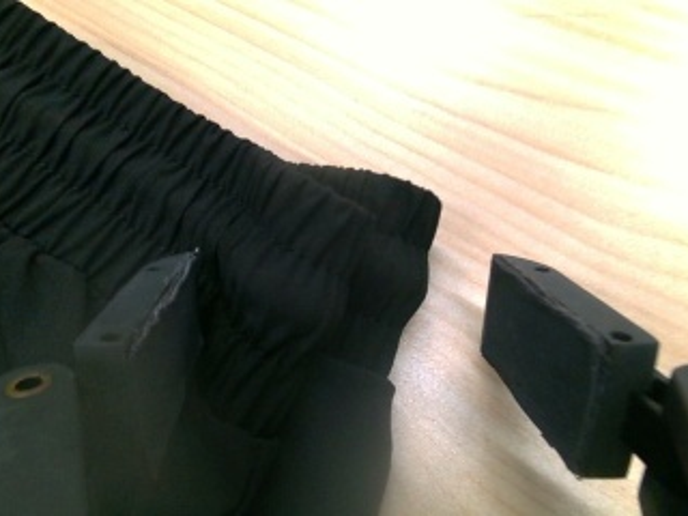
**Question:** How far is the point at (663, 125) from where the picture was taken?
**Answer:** 154 mm

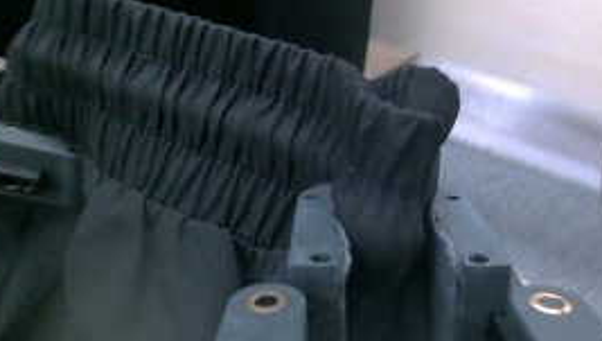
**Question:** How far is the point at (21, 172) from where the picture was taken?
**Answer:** 159 mm

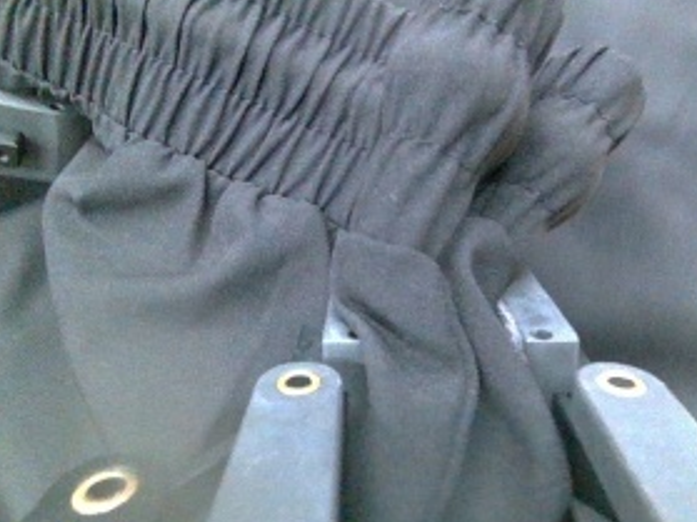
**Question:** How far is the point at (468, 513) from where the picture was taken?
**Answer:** 68 mm

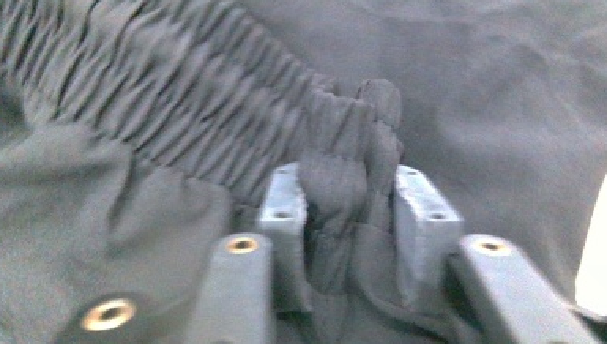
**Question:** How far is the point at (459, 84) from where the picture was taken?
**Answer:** 144 mm

